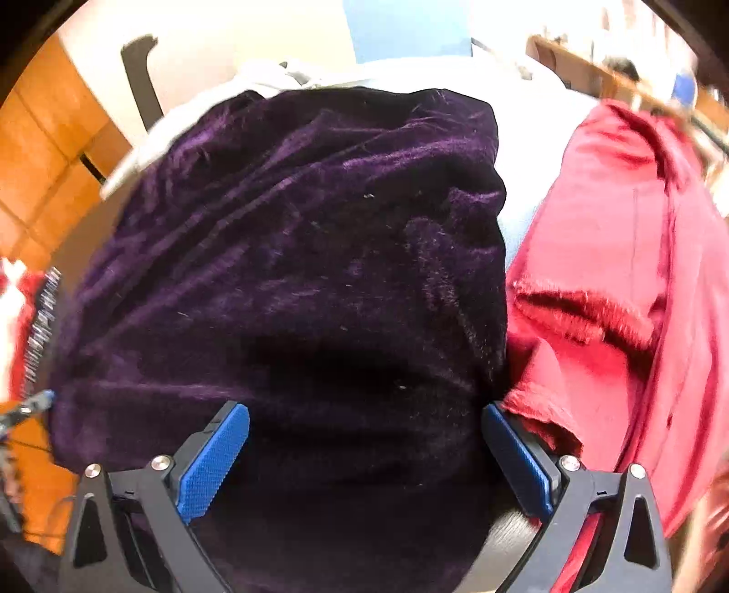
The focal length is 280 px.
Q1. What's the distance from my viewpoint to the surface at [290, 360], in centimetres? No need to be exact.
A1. 13cm.

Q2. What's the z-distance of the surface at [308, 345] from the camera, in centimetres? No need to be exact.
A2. 13cm.

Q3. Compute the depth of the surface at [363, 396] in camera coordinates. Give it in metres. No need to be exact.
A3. 0.12m.

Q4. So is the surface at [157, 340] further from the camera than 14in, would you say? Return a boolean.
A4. False

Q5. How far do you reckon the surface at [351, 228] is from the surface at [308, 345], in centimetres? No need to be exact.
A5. 7cm.

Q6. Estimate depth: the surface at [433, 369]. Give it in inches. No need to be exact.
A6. 5in.

